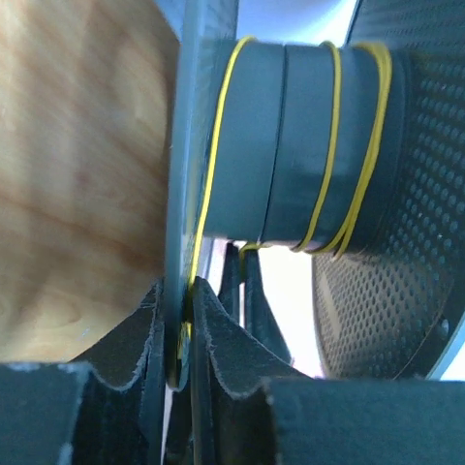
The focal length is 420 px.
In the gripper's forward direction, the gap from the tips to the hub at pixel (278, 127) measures 5.5 cm.
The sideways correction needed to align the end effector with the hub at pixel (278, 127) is 3.8 cm right.
